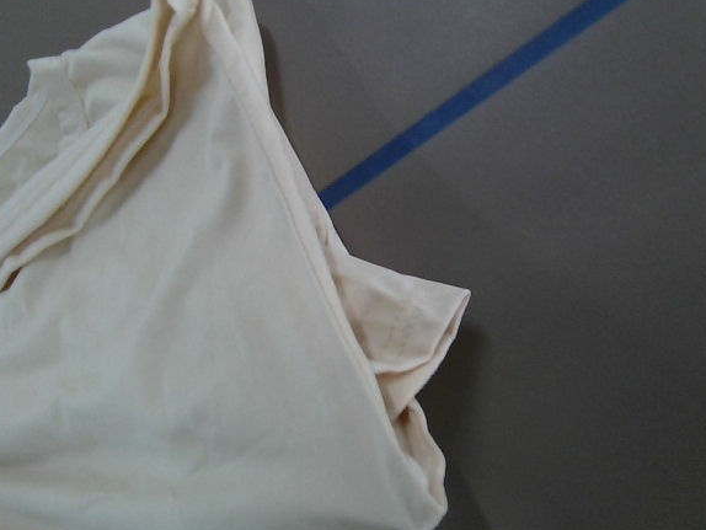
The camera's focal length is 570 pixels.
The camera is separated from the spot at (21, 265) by 31 cm.
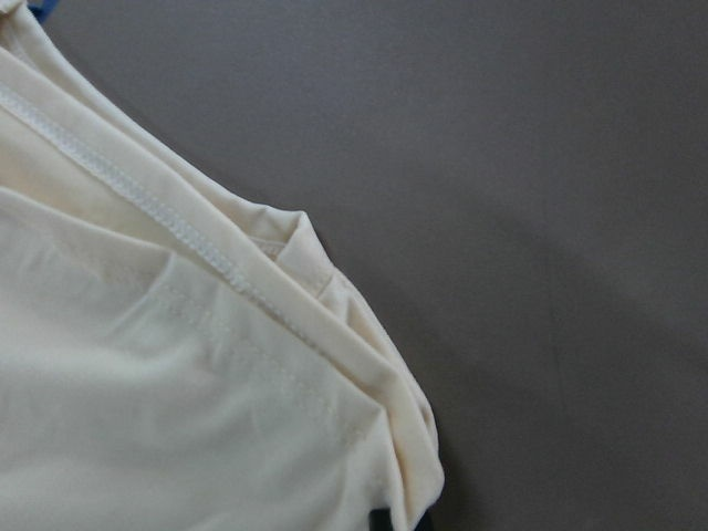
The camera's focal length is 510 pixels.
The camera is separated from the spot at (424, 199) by 17 cm.
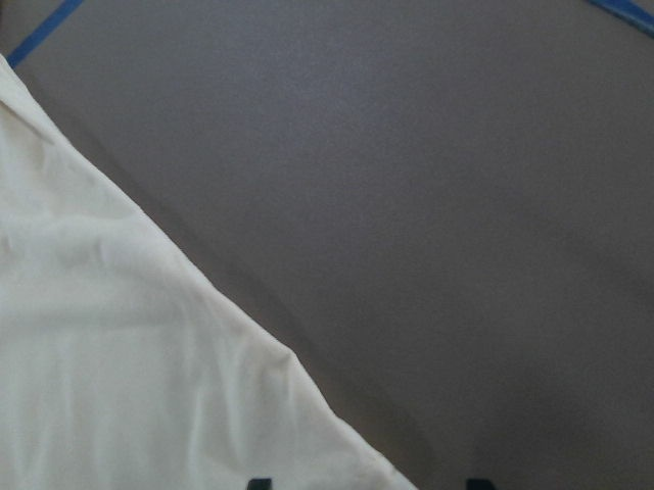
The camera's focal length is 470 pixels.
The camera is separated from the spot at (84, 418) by 19 cm.
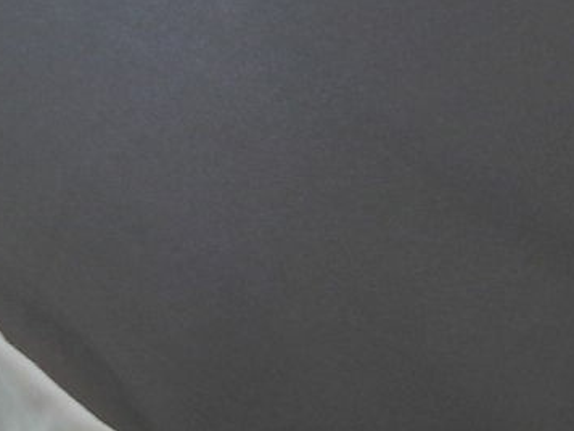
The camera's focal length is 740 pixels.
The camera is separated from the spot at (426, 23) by 20 cm.
